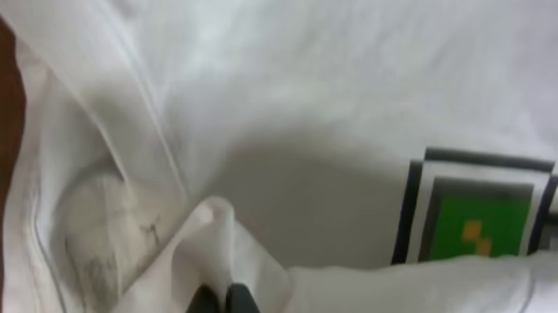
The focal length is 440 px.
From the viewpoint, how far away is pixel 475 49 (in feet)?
0.61

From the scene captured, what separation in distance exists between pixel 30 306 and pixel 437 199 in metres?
0.16

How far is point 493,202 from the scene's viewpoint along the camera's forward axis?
0.682ft

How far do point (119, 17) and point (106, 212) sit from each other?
64mm

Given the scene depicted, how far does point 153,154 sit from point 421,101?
10.6 cm

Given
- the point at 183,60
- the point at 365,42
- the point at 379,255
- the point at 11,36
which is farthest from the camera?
the point at 379,255

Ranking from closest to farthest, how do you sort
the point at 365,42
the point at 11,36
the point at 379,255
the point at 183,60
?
the point at 11,36 → the point at 183,60 → the point at 365,42 → the point at 379,255

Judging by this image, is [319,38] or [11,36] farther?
[319,38]

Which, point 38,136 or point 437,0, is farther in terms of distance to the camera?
point 437,0

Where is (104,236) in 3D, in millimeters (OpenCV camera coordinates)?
(-59, 27, 143)

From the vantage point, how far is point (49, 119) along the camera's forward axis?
0.13 meters

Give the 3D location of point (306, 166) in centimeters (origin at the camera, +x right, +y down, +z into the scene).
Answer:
(1.0, 0.4, 17.1)

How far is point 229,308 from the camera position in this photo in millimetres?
81

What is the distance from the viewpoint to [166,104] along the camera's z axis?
0.14 meters

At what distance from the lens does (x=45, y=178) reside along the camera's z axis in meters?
0.13

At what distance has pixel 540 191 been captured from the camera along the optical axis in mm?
217

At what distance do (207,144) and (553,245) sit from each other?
0.590ft

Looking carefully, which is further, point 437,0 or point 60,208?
point 437,0

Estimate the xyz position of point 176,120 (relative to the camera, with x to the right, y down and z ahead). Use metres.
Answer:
(-0.035, -0.012, 0.147)

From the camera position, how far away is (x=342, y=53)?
0.540ft

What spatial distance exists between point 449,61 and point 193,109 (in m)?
0.10

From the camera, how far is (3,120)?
12.6 cm

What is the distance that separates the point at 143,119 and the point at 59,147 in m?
0.03
